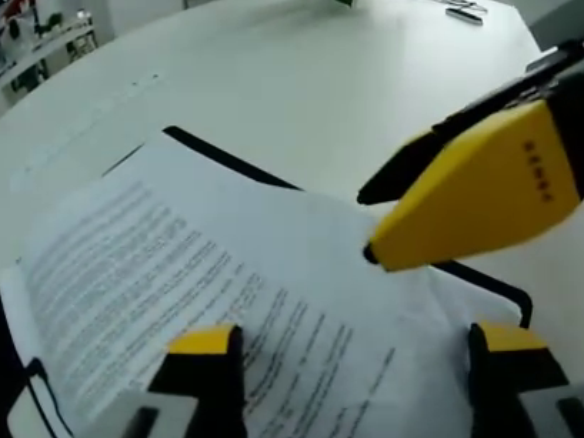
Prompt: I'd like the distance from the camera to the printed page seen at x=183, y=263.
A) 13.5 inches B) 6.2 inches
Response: B

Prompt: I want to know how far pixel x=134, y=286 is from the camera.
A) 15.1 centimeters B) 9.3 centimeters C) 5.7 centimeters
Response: A

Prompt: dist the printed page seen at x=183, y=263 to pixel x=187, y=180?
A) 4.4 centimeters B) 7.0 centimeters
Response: B

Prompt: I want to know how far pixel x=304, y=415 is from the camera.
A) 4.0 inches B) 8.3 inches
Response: A

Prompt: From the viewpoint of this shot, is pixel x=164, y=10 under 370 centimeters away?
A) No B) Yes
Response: B

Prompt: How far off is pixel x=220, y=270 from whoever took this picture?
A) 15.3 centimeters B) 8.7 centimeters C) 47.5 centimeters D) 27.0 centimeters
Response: A

